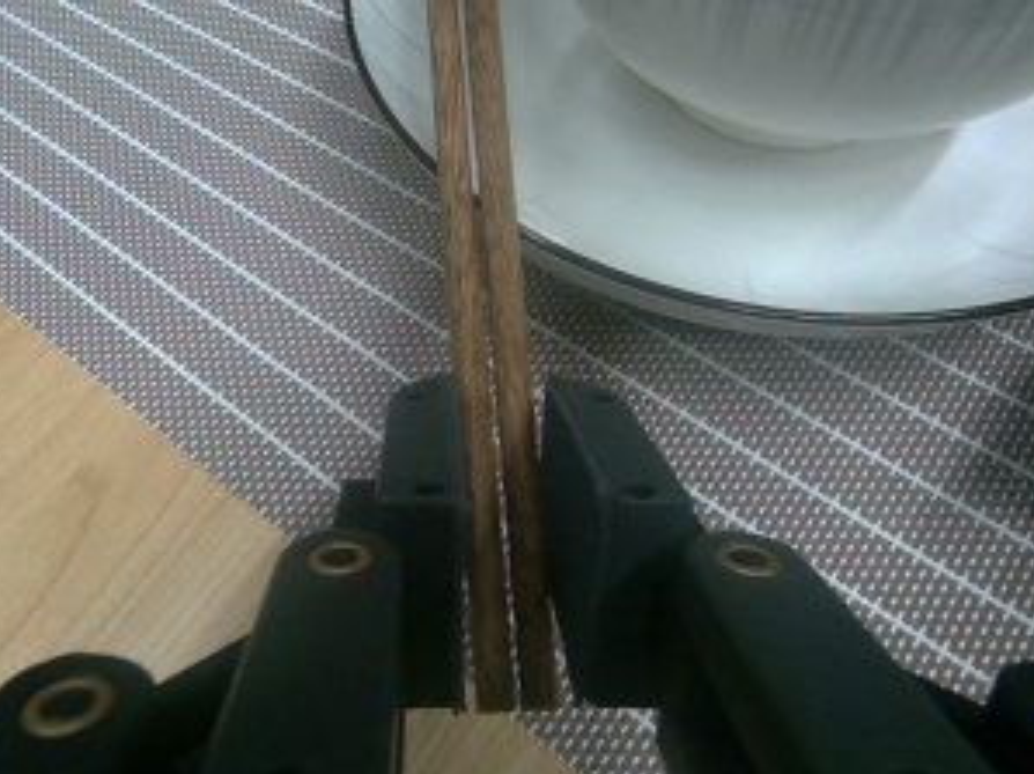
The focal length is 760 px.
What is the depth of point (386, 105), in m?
0.13
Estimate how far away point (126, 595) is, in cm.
13.5
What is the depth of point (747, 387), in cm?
14.4
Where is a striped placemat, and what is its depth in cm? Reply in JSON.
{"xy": [140, 154], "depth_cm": 18.4}
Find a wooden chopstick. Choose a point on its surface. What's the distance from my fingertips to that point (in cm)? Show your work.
Where the fingertips would meet: pixel (494, 467), depth ≈ 11.4 cm
Wooden chopstick: pixel (484, 282), depth ≈ 10.9 cm
Ahead = object depth − fingertip depth = 10.9 − 11.4 = -0.5 cm
Right of the fingertips ≈ -0.2 cm
Down from the fingertips ≈ -2.7 cm
Straight-line distance = √(ahead² + right² + down²) = √((-0.5)² + (-0.2)² + (-2.7)²) = 2.8 cm
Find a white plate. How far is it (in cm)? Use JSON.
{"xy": [962, 223], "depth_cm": 14.5}
